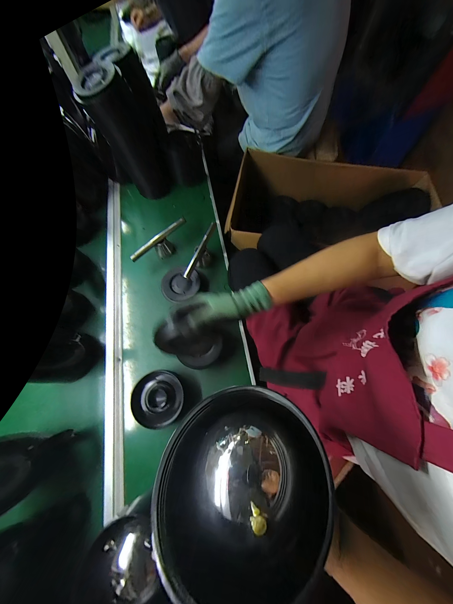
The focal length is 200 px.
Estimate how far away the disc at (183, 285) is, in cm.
59.1
